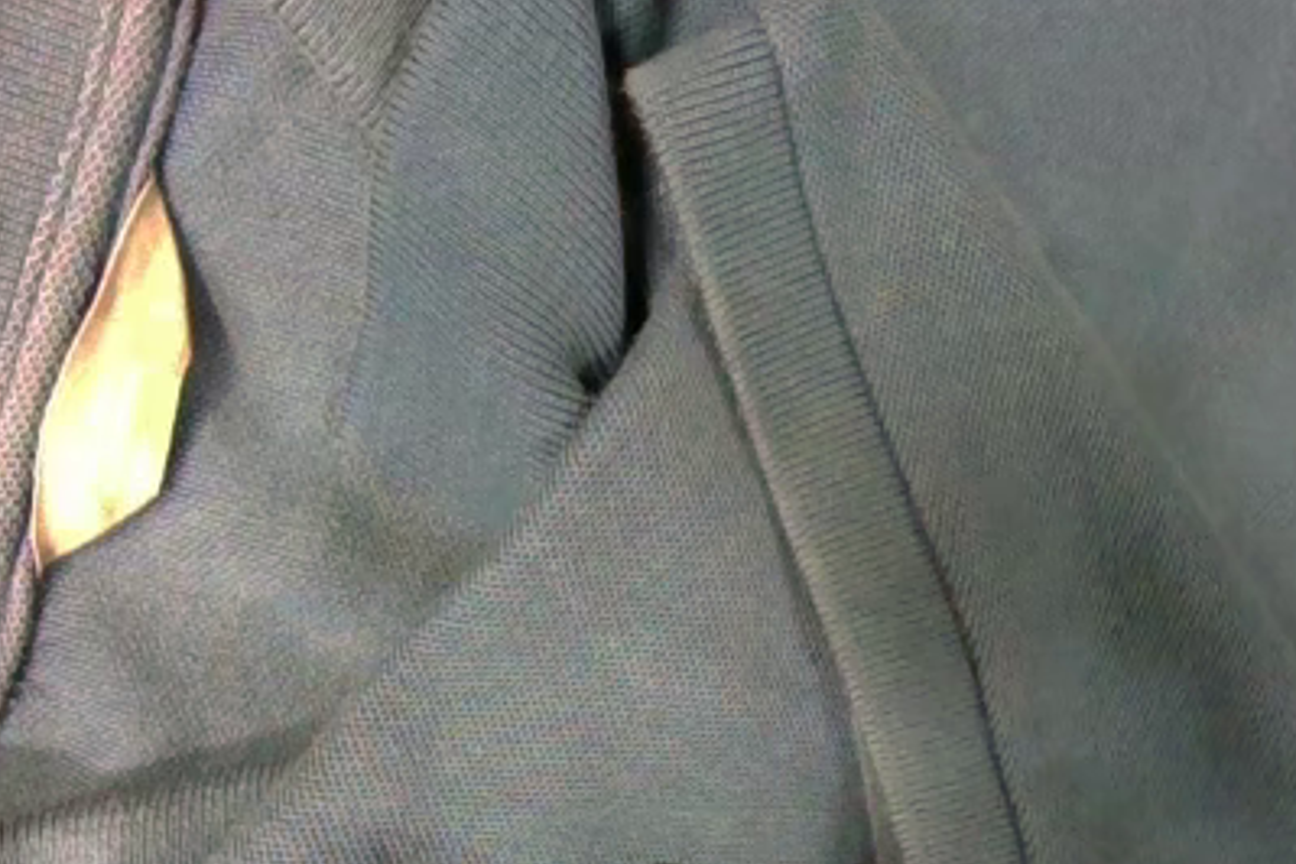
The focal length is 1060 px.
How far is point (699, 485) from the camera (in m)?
0.142
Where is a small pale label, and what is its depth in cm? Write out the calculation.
Pixel: (105, 440)
Opposite edges: (79, 543), (163, 205)
Size in pixels = √((163 − 79)² + (543 − 205)²) = 348 px
Actual size ≈ 4.6 cm
Distance = focal length × actual size ÷ size in pixels = 1060 × 4.6 ÷ 348 = 14.0 cm
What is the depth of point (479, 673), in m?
0.138
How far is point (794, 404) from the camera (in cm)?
14.5
